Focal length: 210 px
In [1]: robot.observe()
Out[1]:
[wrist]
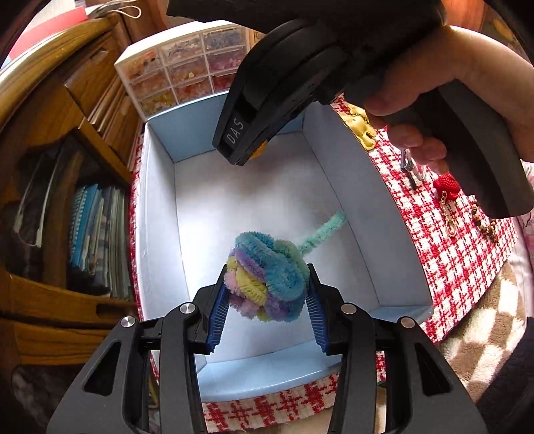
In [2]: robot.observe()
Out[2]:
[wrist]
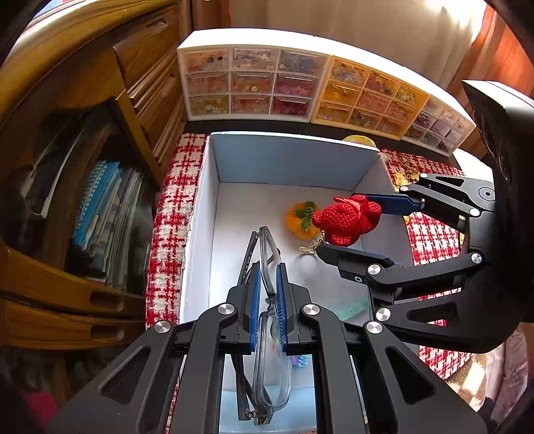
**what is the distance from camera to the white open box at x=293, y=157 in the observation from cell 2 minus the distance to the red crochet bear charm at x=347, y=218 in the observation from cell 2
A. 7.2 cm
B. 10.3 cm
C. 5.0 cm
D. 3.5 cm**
C.

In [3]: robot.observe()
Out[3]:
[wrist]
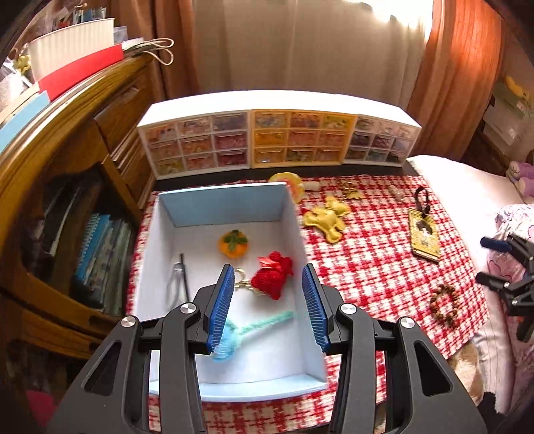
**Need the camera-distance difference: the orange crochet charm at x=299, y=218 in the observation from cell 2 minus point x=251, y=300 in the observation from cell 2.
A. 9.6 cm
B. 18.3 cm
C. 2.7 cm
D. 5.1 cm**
A.

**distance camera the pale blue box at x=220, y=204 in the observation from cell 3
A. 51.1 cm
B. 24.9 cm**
B.

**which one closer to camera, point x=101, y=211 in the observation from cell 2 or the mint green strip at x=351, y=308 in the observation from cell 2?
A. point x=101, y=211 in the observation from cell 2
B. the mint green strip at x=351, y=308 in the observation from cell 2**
B.

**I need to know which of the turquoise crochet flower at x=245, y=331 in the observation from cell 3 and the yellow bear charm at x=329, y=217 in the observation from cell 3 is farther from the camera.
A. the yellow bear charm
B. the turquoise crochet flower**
A.

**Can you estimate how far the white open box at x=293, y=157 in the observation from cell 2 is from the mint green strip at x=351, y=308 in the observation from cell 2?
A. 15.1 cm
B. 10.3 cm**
A.

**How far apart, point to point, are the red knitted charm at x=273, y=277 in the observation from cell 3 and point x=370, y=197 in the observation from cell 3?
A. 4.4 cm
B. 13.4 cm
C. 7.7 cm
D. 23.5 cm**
D.

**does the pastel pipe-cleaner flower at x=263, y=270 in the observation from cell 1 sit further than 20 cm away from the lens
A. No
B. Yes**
A.

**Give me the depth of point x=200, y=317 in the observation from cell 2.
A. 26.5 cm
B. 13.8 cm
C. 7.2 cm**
C.

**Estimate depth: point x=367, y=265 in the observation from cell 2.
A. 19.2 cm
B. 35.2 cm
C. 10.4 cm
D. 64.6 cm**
C.

